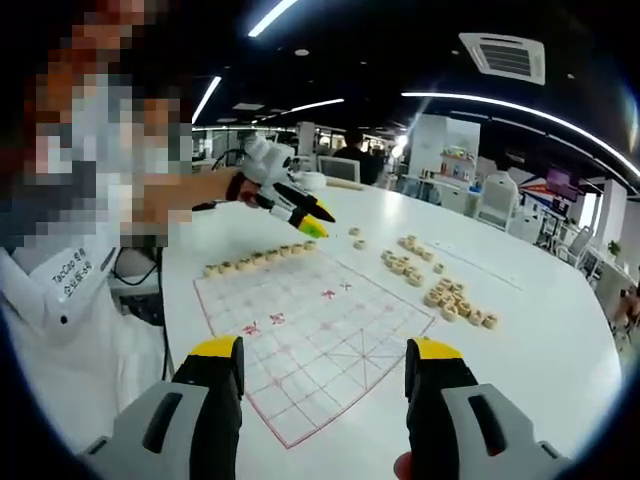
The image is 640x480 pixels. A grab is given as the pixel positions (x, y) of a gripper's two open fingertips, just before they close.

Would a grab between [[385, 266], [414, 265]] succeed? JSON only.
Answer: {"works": true}

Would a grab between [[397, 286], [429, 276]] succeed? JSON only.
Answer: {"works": false, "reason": "off_balance"}

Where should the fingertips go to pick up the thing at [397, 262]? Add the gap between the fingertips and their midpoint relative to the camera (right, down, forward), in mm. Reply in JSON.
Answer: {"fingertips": [[387, 275], [421, 268]], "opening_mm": 85, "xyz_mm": [151, 58, 372]}

